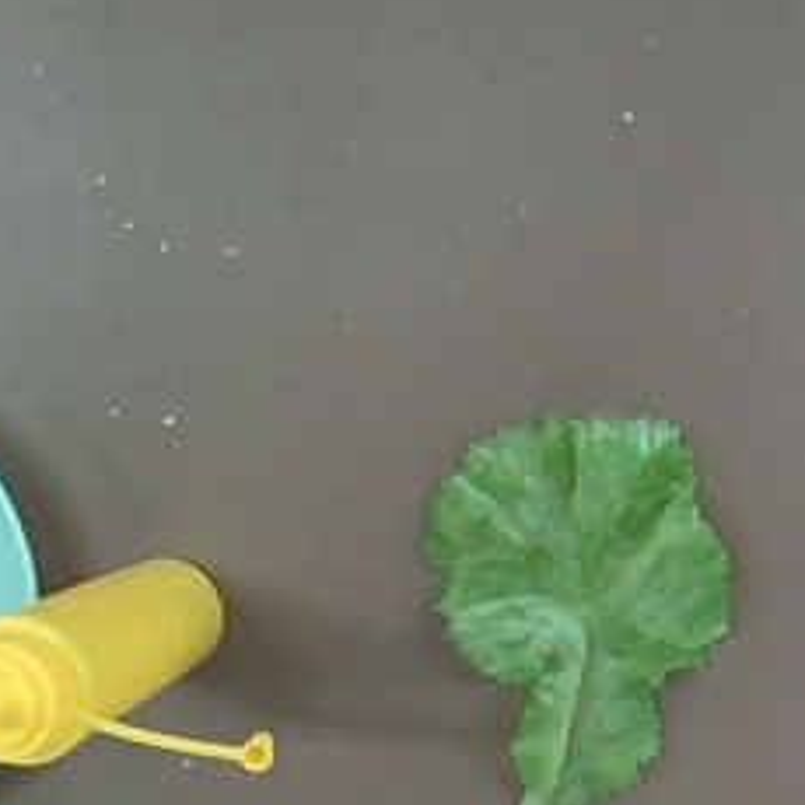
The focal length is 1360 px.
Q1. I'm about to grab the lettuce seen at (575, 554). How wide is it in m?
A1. 0.110 metres

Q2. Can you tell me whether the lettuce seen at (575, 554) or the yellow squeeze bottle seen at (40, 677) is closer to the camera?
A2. the yellow squeeze bottle

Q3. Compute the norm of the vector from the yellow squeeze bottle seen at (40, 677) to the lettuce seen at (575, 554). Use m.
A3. 0.210 metres

